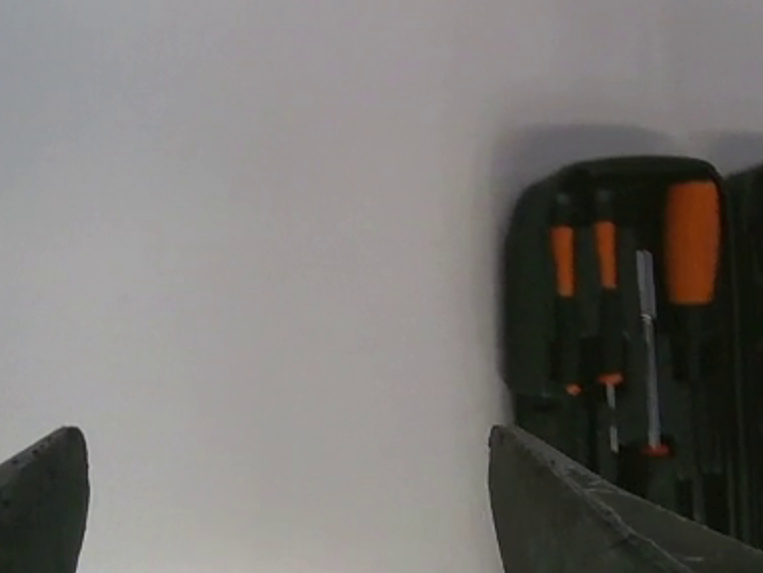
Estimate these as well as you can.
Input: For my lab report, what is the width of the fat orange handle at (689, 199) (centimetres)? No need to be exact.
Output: Close to 3 centimetres.
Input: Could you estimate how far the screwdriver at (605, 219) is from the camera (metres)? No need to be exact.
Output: The depth is 0.38 metres.
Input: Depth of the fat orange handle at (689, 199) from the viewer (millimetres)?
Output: Maybe 396 millimetres.
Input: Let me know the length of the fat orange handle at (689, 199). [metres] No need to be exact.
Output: Roughly 0.06 metres at its longest.
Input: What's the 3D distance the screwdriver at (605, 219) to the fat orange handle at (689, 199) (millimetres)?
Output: Best guess: 57 millimetres.
